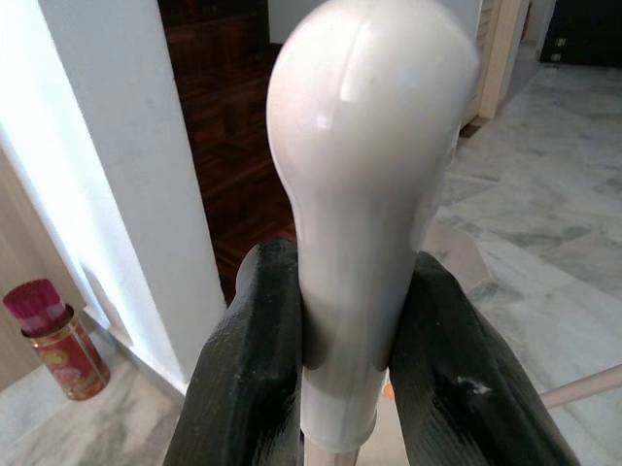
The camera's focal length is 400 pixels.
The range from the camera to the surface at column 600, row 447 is 0.835 m.
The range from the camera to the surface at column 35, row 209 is 0.925 m.
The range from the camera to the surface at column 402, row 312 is 0.077 m.
